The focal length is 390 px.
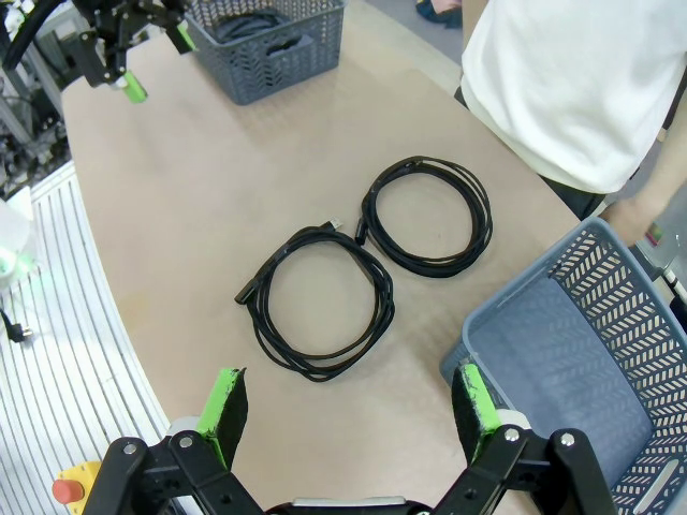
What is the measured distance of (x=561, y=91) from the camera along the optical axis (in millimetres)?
432

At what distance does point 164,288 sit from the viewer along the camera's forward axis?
1.466 feet

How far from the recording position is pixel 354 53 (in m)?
0.64

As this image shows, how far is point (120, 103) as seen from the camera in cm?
59.4

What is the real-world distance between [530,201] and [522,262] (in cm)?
10.4

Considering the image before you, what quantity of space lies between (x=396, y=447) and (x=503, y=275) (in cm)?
24.6

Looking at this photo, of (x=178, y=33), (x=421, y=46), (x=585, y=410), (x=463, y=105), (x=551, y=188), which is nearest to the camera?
(x=178, y=33)

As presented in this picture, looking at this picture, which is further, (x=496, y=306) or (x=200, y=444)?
(x=496, y=306)

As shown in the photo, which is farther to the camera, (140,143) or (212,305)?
(140,143)

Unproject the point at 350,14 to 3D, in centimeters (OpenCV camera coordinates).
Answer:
(4.4, -173.8, 230.3)

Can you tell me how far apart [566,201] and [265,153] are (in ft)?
1.53

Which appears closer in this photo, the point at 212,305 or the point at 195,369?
the point at 195,369

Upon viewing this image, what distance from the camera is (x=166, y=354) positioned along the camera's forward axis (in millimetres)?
412

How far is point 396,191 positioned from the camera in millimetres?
509

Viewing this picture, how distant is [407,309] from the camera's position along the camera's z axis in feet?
1.45

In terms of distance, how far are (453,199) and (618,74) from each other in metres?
0.29

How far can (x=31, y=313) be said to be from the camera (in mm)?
567

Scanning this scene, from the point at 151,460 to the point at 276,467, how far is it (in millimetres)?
321

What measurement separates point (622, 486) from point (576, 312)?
9.23 inches

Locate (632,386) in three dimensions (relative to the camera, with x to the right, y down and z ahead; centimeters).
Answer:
(37.4, 15.7, 38.8)

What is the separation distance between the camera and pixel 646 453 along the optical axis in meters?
0.34

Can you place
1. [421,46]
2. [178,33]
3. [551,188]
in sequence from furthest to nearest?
[421,46]
[551,188]
[178,33]

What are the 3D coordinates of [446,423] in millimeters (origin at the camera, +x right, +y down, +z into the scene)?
(110, 169, 385)
